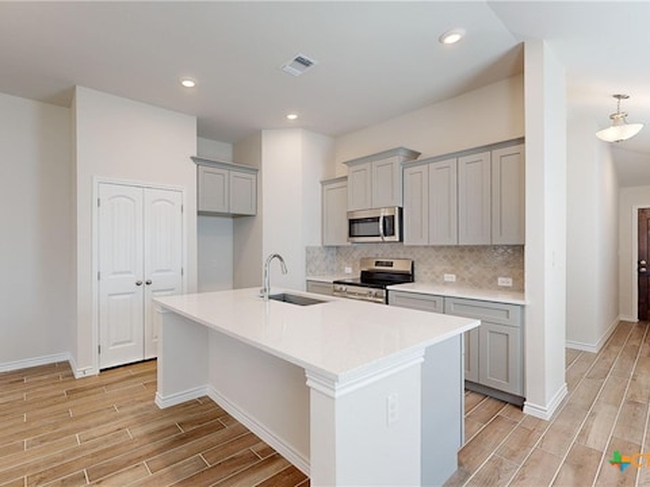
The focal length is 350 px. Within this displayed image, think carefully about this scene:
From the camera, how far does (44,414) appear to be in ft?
7.92

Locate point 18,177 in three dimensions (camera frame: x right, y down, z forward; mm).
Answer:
(-3290, -705, 3312)

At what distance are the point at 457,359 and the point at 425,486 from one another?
668 millimetres

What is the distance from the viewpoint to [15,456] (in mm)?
1924

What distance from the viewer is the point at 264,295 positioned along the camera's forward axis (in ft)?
8.95

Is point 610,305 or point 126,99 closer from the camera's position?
point 126,99

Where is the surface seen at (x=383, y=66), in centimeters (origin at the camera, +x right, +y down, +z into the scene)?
(50, -159, 322)

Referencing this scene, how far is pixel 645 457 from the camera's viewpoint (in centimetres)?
237

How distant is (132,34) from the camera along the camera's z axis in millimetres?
2457

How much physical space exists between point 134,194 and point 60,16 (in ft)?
5.79

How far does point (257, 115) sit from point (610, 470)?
4292mm

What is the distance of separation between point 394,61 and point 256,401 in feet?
9.81

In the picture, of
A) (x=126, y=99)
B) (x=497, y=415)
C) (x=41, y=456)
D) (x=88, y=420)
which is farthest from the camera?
(x=126, y=99)

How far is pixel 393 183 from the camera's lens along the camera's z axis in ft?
13.5

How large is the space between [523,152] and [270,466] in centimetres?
314

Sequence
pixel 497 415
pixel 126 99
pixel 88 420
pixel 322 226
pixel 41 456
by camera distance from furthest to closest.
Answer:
pixel 322 226 > pixel 126 99 > pixel 497 415 > pixel 88 420 > pixel 41 456

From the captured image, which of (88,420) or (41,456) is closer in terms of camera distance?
(41,456)

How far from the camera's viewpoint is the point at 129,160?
11.7 ft

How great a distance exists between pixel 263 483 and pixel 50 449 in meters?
1.42

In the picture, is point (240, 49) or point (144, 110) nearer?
point (240, 49)

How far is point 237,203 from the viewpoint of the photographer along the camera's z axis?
4.59 metres

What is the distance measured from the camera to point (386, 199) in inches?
164

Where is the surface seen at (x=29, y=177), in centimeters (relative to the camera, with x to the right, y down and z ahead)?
(-323, -72, 338)
